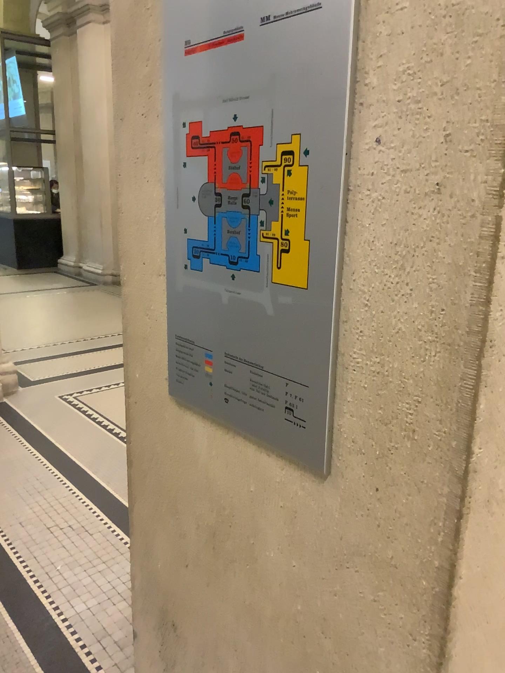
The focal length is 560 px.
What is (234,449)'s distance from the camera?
1.01 metres

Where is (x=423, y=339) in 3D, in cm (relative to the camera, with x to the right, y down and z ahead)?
(21, 1, 68)

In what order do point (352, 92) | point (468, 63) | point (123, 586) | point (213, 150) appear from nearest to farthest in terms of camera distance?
point (468, 63) → point (352, 92) → point (213, 150) → point (123, 586)

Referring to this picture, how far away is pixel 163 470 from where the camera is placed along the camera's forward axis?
1.22 metres

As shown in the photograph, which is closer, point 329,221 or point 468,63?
point 468,63

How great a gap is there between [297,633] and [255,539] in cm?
17

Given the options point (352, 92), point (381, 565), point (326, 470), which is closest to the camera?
point (352, 92)

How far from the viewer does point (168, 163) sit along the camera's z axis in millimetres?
1014

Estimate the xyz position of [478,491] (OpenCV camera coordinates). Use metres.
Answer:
(0.29, 0.21, 0.71)

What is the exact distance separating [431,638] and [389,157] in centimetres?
62

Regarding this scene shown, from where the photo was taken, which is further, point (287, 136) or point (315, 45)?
point (287, 136)

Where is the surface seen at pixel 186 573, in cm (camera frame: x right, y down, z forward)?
(-14, 53, 121)

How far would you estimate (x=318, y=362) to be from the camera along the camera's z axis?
802 millimetres

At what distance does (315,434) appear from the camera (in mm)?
826

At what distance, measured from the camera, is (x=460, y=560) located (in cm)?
73

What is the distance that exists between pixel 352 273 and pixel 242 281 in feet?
0.71

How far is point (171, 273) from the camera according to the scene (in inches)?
41.8

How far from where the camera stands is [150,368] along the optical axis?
1.20 meters

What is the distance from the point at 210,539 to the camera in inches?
43.9

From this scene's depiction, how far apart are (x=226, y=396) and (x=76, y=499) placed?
87.9 inches

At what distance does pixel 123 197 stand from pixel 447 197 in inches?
29.4

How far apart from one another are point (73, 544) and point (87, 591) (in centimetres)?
35
